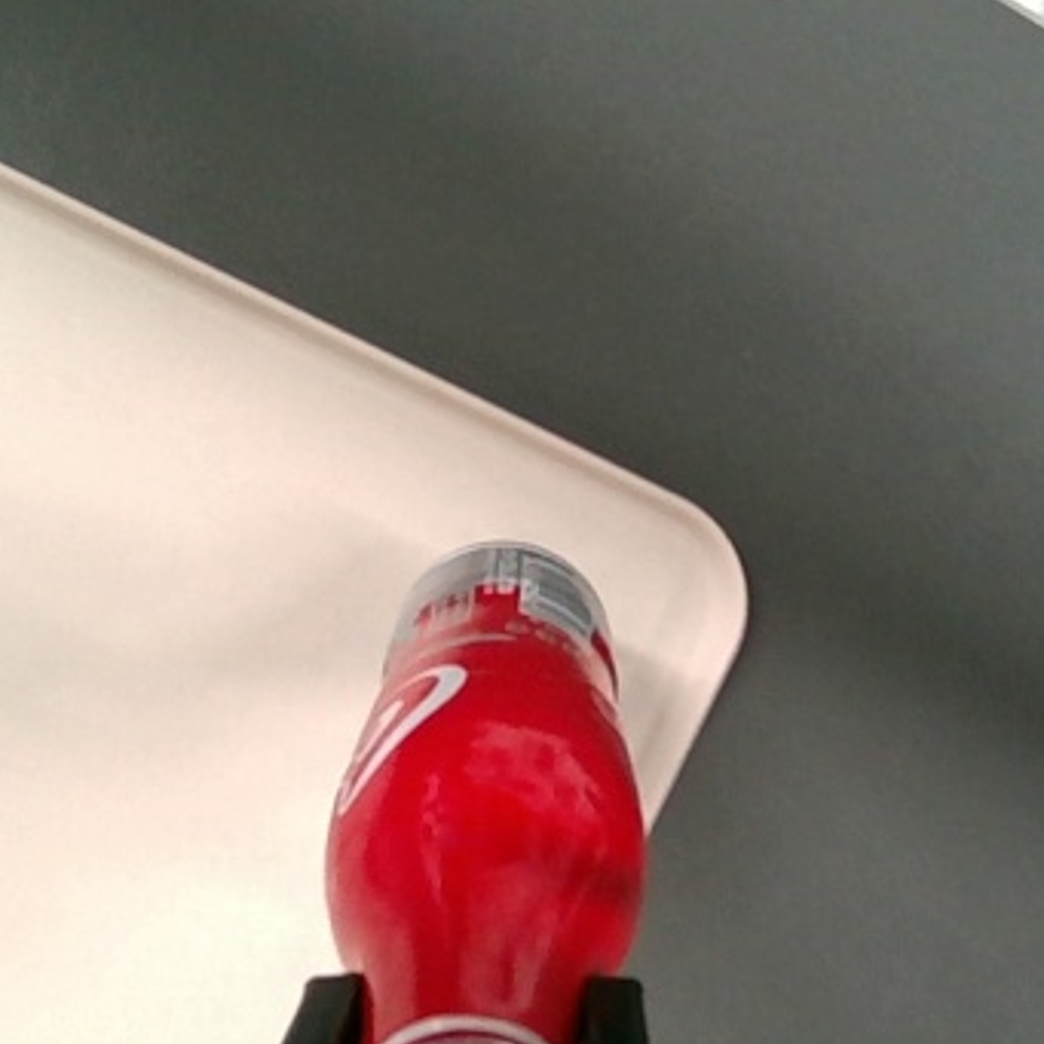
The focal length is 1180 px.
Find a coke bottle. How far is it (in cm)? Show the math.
Position in the image: (479, 828)
Endpoints: (331, 932), (617, 967)
Size in the image = sqrt((617 - 331)^2 + (967 - 932)^2) = 288 px
Actual size ≈ 3.8 cm
Depth = focal length * actual size / size in the image = 1180 * 3.8 / 288 = 15.6 cm
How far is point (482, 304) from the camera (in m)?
0.364
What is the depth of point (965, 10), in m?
0.371
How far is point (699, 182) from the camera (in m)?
0.368
